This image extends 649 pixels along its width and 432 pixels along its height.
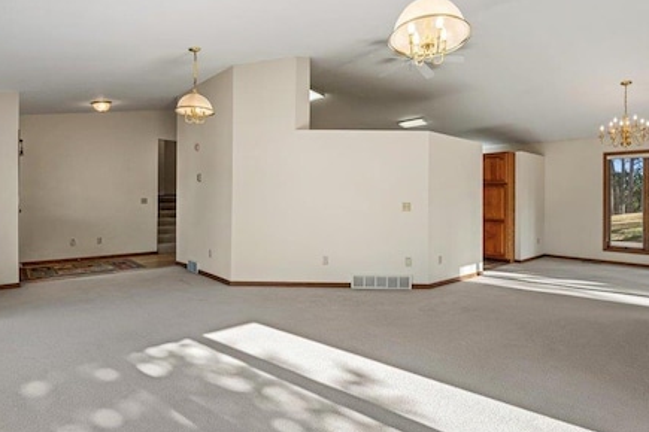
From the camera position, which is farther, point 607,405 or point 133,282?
point 133,282

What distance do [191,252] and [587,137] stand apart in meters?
8.07

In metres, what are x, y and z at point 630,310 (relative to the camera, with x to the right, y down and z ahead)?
(3.52, 1.08, 4.91)

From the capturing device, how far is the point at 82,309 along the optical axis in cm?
520

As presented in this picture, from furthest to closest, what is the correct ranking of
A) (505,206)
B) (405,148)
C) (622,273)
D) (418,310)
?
(505,206)
(622,273)
(405,148)
(418,310)

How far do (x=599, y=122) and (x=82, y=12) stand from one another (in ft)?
27.0

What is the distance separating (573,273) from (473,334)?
14.5ft

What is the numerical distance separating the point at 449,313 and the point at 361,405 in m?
2.45

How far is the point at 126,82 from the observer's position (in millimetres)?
6437

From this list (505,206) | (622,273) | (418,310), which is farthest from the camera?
(505,206)

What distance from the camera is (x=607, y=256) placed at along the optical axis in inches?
338

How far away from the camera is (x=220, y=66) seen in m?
6.19

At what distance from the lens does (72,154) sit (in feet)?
29.0

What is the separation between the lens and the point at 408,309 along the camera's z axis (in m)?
5.10

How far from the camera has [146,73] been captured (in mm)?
6056

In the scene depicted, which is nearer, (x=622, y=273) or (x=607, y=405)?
(x=607, y=405)

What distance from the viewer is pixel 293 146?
6251 millimetres

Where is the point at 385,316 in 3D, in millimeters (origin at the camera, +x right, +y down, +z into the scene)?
(673, 1079, 4781)

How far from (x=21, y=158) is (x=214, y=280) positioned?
4.69m

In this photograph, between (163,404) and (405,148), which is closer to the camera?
(163,404)

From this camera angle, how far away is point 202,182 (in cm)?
723

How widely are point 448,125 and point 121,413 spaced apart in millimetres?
7997

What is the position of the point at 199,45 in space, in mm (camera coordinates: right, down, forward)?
(-1443, -1994, 5145)
